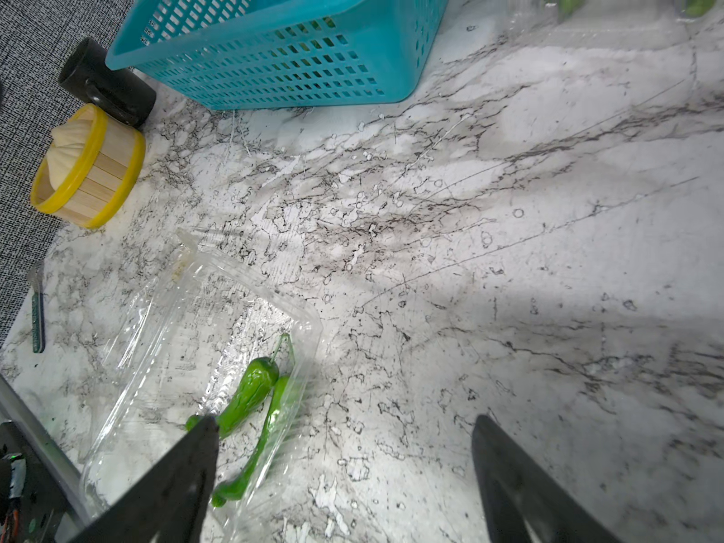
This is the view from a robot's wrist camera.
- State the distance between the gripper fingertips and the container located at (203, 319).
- Distance is 23.0 centimeters.
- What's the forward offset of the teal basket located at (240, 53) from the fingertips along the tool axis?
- It's 22.4 centimeters.
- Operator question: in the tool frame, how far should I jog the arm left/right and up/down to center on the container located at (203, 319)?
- The in-plane displacement from the gripper axis to the container located at (203, 319) amounts to 13.3 centimeters to the left and 8.2 centimeters down.
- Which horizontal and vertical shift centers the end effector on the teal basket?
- The move is 8.6 centimeters to the left and 11.9 centimeters up.
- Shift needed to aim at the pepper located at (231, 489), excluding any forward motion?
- Slide 7.3 centimeters to the left and 11.7 centimeters down.
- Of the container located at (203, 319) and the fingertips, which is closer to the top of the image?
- The container located at (203, 319) is nearer the top of the image than the fingertips.
